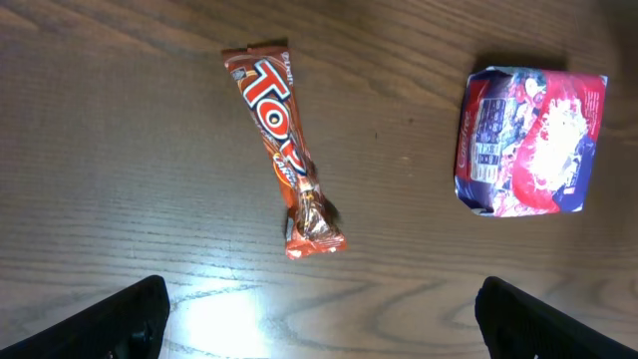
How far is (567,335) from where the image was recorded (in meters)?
0.06

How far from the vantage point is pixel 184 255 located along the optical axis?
26.4cm

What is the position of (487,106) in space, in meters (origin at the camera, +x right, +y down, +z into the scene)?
(0.146, -0.065, 0.283)

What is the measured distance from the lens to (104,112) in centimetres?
23.0

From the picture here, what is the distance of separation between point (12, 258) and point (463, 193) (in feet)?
1.23

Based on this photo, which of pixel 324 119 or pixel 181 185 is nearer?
pixel 181 185

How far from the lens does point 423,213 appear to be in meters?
0.33

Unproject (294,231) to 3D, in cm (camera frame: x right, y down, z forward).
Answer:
(-2.2, 4.2, 26.5)

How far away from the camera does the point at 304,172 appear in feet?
0.82

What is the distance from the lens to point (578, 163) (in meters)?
0.30

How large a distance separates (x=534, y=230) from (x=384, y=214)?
20.3 centimetres

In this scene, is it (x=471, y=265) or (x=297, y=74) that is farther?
(x=471, y=265)

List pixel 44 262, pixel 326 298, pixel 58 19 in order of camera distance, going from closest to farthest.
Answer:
pixel 58 19
pixel 44 262
pixel 326 298

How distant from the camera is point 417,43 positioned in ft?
0.96

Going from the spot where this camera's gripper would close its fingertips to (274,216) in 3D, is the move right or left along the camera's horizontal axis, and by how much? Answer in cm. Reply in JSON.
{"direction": "left", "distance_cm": 4.0}

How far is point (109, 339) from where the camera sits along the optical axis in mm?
71

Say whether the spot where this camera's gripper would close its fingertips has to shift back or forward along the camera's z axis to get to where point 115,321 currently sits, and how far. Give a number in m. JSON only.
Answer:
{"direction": "back", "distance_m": 0.023}

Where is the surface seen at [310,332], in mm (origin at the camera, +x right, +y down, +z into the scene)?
(-11, 147, 312)

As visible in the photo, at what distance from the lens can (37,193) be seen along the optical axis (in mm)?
226

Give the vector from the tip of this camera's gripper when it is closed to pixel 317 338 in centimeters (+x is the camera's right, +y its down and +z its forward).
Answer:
(-0.3, 12.1, 22.0)

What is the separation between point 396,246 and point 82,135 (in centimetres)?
28.1

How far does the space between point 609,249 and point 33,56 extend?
63.5 centimetres

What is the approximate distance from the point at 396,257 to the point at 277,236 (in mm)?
124

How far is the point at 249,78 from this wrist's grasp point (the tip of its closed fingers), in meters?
0.18

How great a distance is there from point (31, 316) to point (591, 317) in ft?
2.05

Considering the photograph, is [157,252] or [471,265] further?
[471,265]

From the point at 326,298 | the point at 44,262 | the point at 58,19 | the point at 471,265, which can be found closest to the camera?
the point at 58,19
